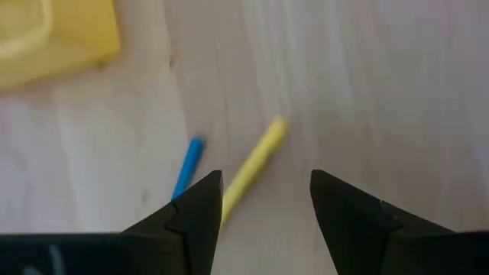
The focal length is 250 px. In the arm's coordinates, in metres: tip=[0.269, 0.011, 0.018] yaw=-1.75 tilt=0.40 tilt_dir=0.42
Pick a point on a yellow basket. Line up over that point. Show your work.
Yellow basket: pixel (59, 35)
Spot straight below the gripper: (277, 171)
Gap right in the picture: about -0.097 m
Gap up in the picture: about 0.069 m
Picture right, in the arm's axes = (cos(yaw), sin(yaw)) = (cos(-1.75), sin(-1.75)) = (-0.178, -0.984)
Picture up, in the arm's axes = (-sin(yaw), cos(yaw)) = (0.984, -0.178)
Move = gap right * picture right + gap up * picture up = -0.097 * (-0.178, -0.984) + 0.069 * (0.984, -0.178) = (0.085, 0.083) m
Goal = tip + move = (0.269, 0.011) + (0.085, 0.083) = (0.354, 0.094) m
Distance to move = sqrt(0.085^2 + 0.083^2) = 0.119 m
Lined up to begin with (within 0.02 m)? 0.119 >= 0.02, so no
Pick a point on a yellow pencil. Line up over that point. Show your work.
Yellow pencil: pixel (270, 140)
Spot straight below the gripper: (277, 171)
Gap right in the picture: about -0.003 m
Gap up in the picture: about 0.017 m
Picture right, in the arm's axes = (cos(yaw), sin(yaw)) = (cos(-1.75), sin(-1.75)) = (-0.178, -0.984)
Picture up, in the arm's axes = (-sin(yaw), cos(yaw)) = (0.984, -0.178)
Move = gap right * picture right + gap up * picture up = -0.003 * (-0.178, -0.984) + 0.017 * (0.984, -0.178) = (0.017, 0.000) m
Goal = tip + move = (0.269, 0.011) + (0.017, 0.000) = (0.286, 0.011) m
Distance to move = sqrt(0.017^2 + 0.000^2) = 0.017 m
Lined up to begin with (within 0.02 m)? 0.017 < 0.02, so yes
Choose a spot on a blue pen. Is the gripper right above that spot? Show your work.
Blue pen: pixel (197, 142)
Spot straight below the gripper: (277, 171)
Gap right in the picture: about -0.047 m
Gap up in the picture: about 0.016 m
Picture right, in the arm's axes = (cos(yaw), sin(yaw)) = (cos(-1.75), sin(-1.75)) = (-0.178, -0.984)
Picture up, in the arm's axes = (-sin(yaw), cos(yaw)) = (0.984, -0.178)
Move = gap right * picture right + gap up * picture up = -0.047 * (-0.178, -0.984) + 0.016 * (0.984, -0.178) = (0.024, 0.043) m
Goal = tip + move = (0.269, 0.011) + (0.024, 0.043) = (0.293, 0.054) m
Distance to move = sqrt(0.024^2 + 0.043^2) = 0.049 m
Lined up (within 0.02 m)? 0.049 >= 0.02, so no
